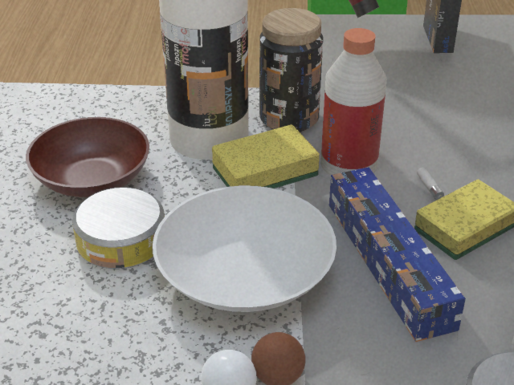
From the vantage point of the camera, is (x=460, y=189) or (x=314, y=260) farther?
(x=460, y=189)

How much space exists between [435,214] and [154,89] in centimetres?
39.8

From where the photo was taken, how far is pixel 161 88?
1.04 meters

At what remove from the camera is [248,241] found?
814 millimetres

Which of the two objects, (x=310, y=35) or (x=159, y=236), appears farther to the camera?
(x=310, y=35)

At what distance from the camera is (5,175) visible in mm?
903

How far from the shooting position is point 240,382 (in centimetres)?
64.3

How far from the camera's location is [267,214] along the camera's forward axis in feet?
2.70

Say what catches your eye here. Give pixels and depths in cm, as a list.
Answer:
- jar (290, 68): 90.7 cm

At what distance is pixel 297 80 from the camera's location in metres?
0.92

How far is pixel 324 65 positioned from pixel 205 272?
1.331 feet

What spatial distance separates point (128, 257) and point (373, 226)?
222 millimetres

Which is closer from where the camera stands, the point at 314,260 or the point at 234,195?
the point at 314,260

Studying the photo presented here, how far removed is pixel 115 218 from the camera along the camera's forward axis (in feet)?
2.60

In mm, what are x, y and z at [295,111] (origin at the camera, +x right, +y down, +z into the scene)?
(43, -88, 941)

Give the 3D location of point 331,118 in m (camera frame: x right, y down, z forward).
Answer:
(0.074, -0.074, 0.861)

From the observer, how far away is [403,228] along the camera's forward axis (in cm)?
77.3

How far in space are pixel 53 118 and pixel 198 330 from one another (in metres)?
0.38
